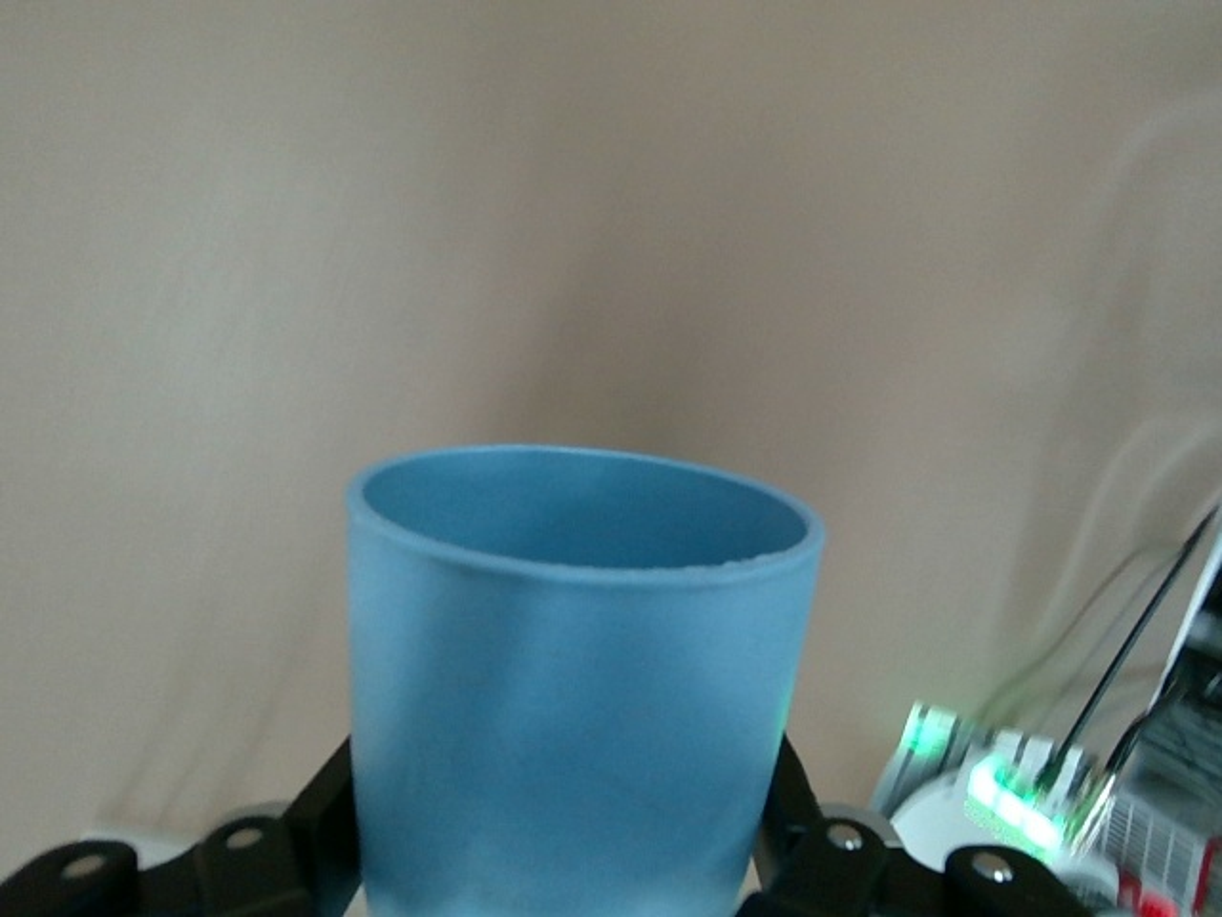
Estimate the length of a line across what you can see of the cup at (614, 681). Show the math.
Actual span ≈ 6.8 cm
Endpoints: (352, 681), (793, 681)
Span in the image = 793 − 352 = 441 px
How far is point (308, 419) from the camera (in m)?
0.41
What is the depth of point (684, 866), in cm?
11.0
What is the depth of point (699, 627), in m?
0.10
